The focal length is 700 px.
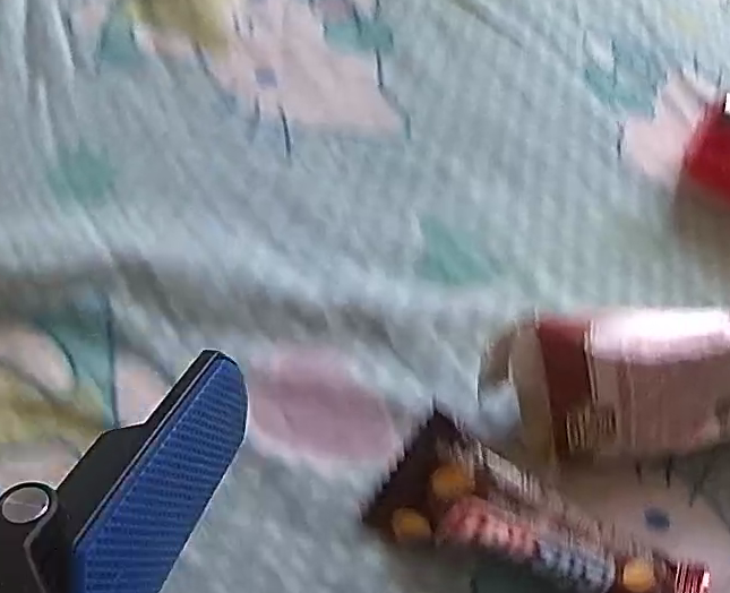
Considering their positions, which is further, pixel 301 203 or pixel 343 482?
pixel 301 203

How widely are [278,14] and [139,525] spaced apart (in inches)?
7.79

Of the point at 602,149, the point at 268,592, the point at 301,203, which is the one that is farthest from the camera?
the point at 602,149

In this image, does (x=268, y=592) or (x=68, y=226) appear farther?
(x=68, y=226)

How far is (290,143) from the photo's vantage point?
20.8cm

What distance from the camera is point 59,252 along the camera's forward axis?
17.4 centimetres

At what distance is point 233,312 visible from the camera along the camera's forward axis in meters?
0.176

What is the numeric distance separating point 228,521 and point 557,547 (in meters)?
0.073

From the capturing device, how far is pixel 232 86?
0.215m

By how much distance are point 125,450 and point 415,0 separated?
0.700 feet

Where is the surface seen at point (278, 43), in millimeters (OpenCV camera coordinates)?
(-32, -85, 227)

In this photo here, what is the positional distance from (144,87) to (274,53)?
47 mm

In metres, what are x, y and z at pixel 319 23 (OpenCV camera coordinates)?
(-0.019, -0.096, 0.236)

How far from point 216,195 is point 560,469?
0.118m

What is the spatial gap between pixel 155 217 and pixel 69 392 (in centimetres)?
5.4

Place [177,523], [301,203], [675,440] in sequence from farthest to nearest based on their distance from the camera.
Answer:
[301,203] > [675,440] > [177,523]

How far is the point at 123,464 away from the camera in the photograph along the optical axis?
87mm

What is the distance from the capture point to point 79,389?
160 millimetres

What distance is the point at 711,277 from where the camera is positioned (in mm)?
207

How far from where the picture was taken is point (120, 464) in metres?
0.086

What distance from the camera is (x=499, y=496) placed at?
151 mm

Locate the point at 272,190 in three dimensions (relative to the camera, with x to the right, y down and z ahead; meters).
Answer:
(-0.027, -0.029, 0.198)

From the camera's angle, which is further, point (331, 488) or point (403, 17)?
point (403, 17)
